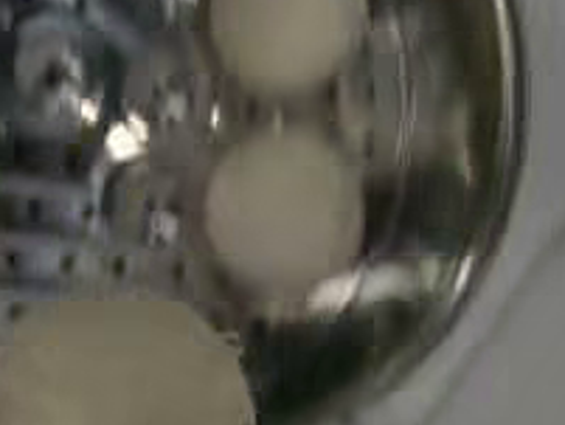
Please tell me the depth of the spot at pixel (352,232) as seen from the camera. Measure in millimetres. Answer in a sentence. Answer: The camera sees the spot at pixel (352,232) at a depth of 419 millimetres.
Could you estimate how far the spot at pixel (361,83) is from the camera (millimetres)? Use a full sentence. Answer: The distance between the camera and the spot at pixel (361,83) comes out to 486 millimetres.
How far are the spot at pixel (361,83) and the spot at pixel (130,29) from each other (millimetres)? Answer in a sentence. Answer: A string stretched from the spot at pixel (361,83) to the spot at pixel (130,29) would measure 128 millimetres.
Tell me the distance from the viewpoint to the spot at pixel (473,257). Measure in millimetres. Answer in a sentence. Answer: Relative to the camera, the spot at pixel (473,257) sits at a depth of 422 millimetres.
Give me the range from the camera to the spot at pixel (130,29). Measure in millimetres. Answer in a sentence. Answer: From the lens, the spot at pixel (130,29) is about 417 millimetres away.
What is the distance between the camera and the spot at pixel (439,144) (millimetres)? Answer in a sentence. Answer: The photo places the spot at pixel (439,144) at a depth of 456 millimetres.
